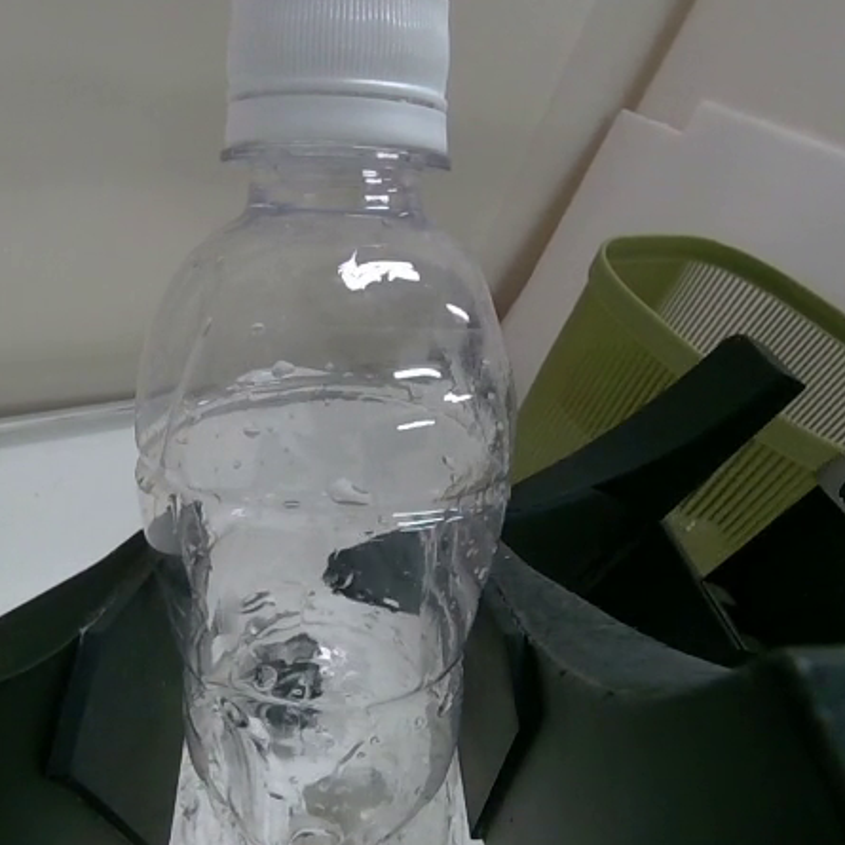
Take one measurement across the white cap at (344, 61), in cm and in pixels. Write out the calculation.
True size ≈ 3.0 cm
Edges: (228, 59), (448, 64)
Size in the image = sqrt((448 - 228)^2 + (64 - 59)^2) = 220 px
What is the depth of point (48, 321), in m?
0.607
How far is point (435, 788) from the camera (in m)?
0.109
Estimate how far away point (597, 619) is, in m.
0.088
